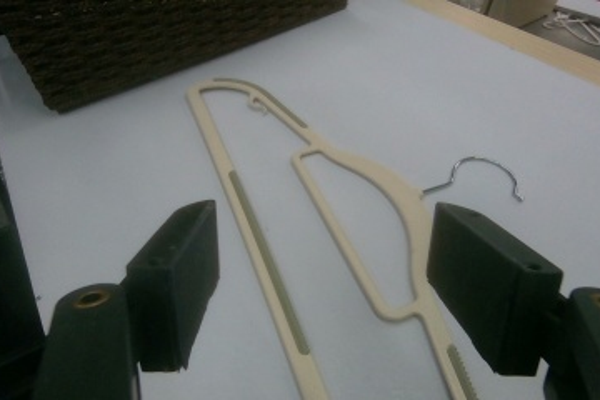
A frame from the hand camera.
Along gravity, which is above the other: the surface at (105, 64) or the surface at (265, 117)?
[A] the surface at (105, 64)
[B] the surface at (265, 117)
A
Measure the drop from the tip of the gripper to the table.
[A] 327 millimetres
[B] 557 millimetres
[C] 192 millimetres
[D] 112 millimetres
D
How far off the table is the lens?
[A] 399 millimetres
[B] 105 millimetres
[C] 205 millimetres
C
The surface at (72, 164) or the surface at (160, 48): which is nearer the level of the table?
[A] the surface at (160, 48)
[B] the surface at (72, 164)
B
